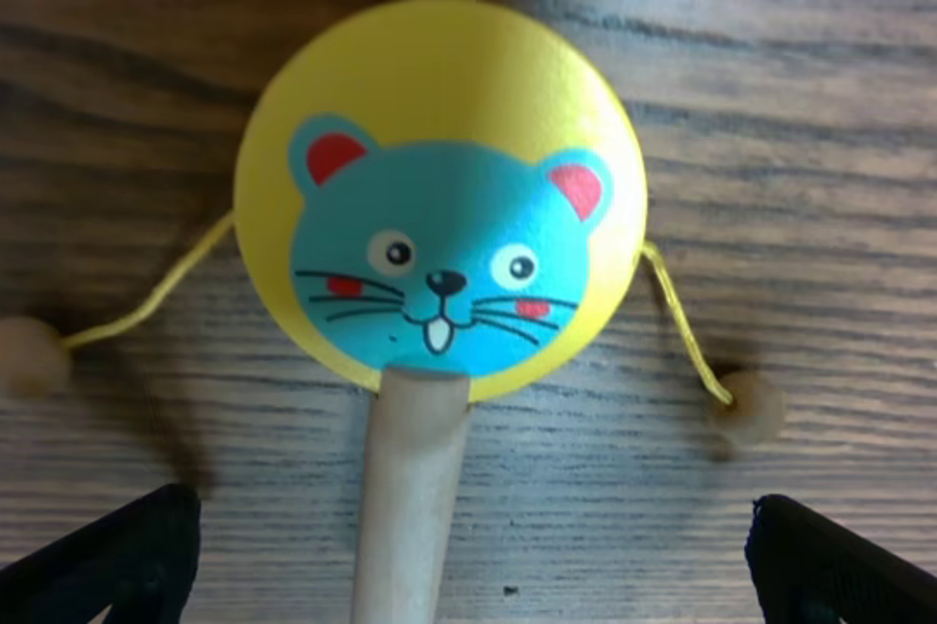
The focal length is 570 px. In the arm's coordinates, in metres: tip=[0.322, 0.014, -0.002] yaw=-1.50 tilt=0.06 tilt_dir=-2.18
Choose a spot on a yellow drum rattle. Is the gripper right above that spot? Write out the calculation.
Yellow drum rattle: at (438, 214)
Going straight down, the gripper lands at: (469, 477)
Error right in the image ~ -0.004 m
Error up in the image ~ 0.053 m
Image right, in the arm's axes = (cos(yaw), sin(yaw)) = (cos(-1.50), sin(-1.50)) = (0.071, -0.997)
Image up, in the arm's axes = (-sin(yaw), cos(yaw)) = (0.997, 0.071)
Move = error right * image right + error up * image up = -0.004 * (0.071, -0.997) + 0.053 * (0.997, 0.071) = (0.053, 0.008) m
New position = tip + move = (0.322, 0.014) + (0.053, 0.008) = (0.375, 0.022) m
Length of the move = sqrt(0.053**2 + 0.008**2) = 0.054 m
Lined up (within 0.02 m)? 0.054 >= 0.02, so no
